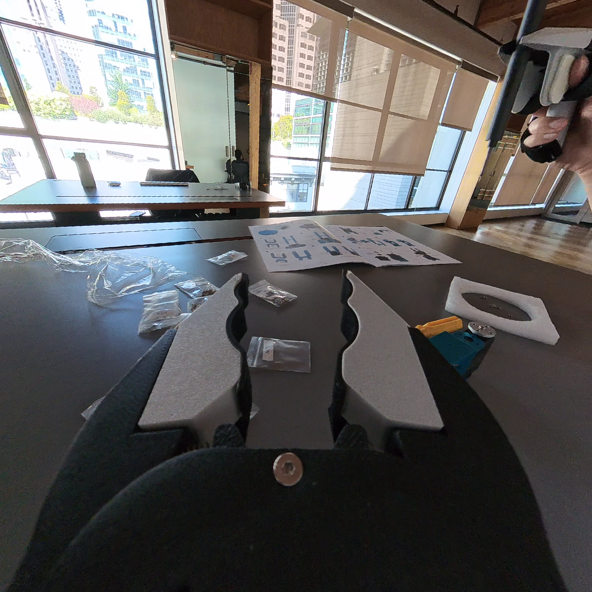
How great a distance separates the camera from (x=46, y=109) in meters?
2.334

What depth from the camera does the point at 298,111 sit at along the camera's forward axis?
11.171ft

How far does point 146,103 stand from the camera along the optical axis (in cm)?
265.0

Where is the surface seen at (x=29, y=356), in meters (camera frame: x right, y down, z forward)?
(-0.233, 0.053, 0.217)

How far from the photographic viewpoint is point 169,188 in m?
1.517

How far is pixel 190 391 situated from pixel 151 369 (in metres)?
0.017

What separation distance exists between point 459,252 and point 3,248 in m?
0.854

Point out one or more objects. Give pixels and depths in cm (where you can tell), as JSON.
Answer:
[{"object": "small clear zip bag", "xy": [281, 354]}, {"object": "metal disc", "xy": [482, 330], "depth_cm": 21.6}, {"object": "blue servo block", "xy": [461, 346], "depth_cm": 19.2}, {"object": "open instruction booklet", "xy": [349, 246], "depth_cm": 53.3}, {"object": "dark table", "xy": [395, 291], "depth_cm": 38.5}]

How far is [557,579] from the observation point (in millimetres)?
40

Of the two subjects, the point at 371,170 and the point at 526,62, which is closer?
the point at 526,62

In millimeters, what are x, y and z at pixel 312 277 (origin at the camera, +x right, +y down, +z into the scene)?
(27, -31, 406)

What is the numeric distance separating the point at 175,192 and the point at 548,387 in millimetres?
1636

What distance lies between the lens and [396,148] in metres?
4.433

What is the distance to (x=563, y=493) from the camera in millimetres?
157

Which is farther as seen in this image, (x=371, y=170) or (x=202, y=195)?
(x=371, y=170)

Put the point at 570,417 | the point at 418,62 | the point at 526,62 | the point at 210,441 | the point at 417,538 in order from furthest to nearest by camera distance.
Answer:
the point at 418,62, the point at 526,62, the point at 570,417, the point at 210,441, the point at 417,538

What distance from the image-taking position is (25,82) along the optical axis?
2.207 meters

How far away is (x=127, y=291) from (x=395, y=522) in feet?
1.185
